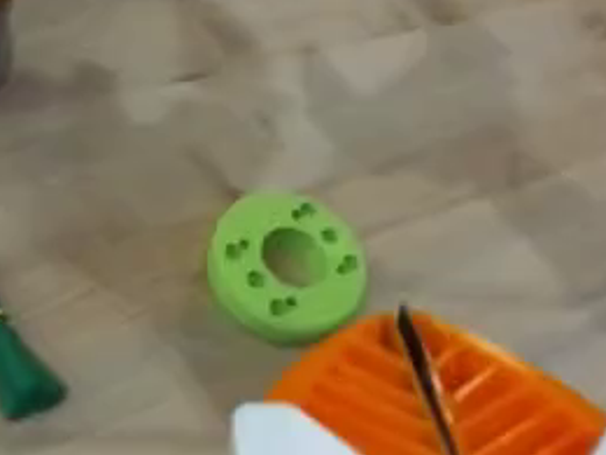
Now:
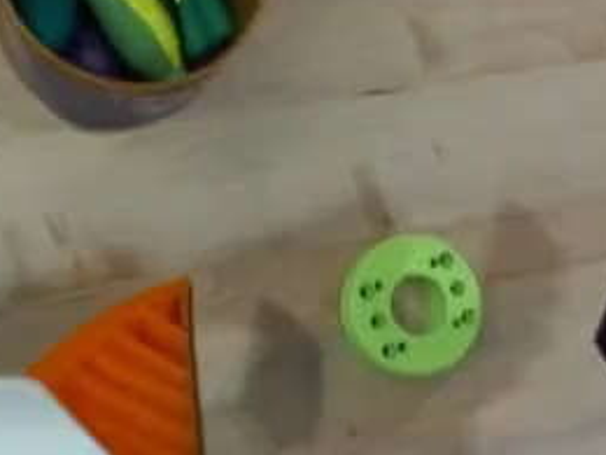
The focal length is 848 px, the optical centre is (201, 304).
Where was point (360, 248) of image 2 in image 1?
[212, 219]
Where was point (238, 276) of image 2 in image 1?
[83, 267]
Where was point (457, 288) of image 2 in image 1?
[330, 235]
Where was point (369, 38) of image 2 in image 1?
[164, 35]
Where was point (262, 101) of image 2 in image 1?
[67, 98]
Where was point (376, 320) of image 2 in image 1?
[253, 279]
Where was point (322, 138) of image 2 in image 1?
[141, 125]
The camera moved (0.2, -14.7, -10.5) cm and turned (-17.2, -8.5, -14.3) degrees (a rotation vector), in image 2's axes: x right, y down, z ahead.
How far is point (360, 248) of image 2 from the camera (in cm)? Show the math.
Same point in image 1: (212, 219)
Lens distortion: small
Without the rotation = (212, 219) rotated by (17.2, 8.5, 14.3) degrees = (401, -33)
Shift in y = -33 - 248 = -281 px
Pixels from centre = -33 - 304 = -337 px
Depth = (focal length × move down - pixels from centre × move ahead) / shift = (848 × (-14.7) - (-337) × (-10.5)) / (-281) = (-12465.6 - 3538.5) / (-281) = -16004.1 / (-281) = 57.0 cm
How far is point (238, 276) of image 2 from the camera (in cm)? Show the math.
Same point in image 1: (83, 267)
Lens distortion: small
Without the rotation = (83, 267) rotated by (17.2, 8.5, 14.3) degrees = (252, -10)
Shift in y = -10 - 276 = -286 px
Pixels from centre = -10 - 304 = -314 px
Depth = (focal length × move down - pixels from centre × move ahead) / shift = (848 × (-14.7) - (-314) × (-10.5)) / (-286) = (-12465.6 - 3297) / (-286) = -15762.6 / (-286) = 55.1 cm
